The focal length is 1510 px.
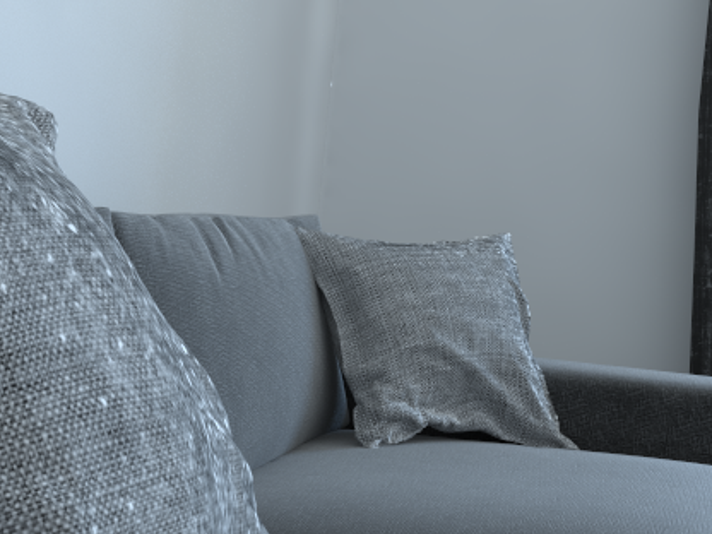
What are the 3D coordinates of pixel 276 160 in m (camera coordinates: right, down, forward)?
(-0.19, -0.26, 3.65)

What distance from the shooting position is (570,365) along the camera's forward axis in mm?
2745

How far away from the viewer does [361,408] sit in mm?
2428

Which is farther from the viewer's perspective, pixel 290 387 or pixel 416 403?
pixel 416 403

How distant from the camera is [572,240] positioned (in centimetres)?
393

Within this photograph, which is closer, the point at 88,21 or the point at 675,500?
the point at 675,500

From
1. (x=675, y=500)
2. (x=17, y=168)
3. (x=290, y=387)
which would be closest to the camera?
(x=17, y=168)

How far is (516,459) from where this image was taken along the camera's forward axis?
234cm

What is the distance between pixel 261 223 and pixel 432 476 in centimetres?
50

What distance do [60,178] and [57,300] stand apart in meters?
0.18

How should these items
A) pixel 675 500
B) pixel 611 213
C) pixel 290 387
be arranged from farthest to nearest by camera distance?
pixel 611 213 → pixel 290 387 → pixel 675 500

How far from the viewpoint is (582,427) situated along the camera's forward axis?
8.72 ft

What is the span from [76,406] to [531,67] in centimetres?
309

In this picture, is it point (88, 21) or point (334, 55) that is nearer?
point (88, 21)

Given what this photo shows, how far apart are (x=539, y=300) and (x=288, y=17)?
3.27ft

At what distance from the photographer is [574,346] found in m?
3.94

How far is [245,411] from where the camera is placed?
209 cm

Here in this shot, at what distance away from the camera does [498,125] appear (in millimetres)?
3965

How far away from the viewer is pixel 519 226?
13.0 ft

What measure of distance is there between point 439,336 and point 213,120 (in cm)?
92

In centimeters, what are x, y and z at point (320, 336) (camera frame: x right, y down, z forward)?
(-6, 11, 250)

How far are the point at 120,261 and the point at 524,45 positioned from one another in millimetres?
2932

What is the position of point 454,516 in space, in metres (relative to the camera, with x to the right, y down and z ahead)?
(0.12, 0.30, 1.91)
